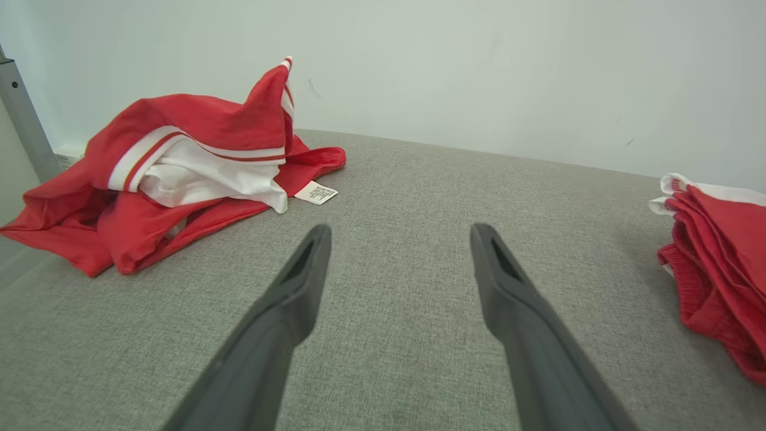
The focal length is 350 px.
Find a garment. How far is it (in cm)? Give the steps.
Position in the image: (199, 160)
Edges: (135, 102), (191, 241)
Size in pixels = sqrt((191 - 135)^2 + (241 - 102)^2) = 150 px
Actual size ≈ 10.3 cm
Depth = focal length * actual size / size in pixels = 350 * 10.3 / 150 = 24.0 cm
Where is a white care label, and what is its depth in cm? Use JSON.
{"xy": [314, 193], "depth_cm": 31.7}
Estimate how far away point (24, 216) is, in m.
0.240
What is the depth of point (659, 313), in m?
0.221
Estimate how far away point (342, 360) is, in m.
0.190
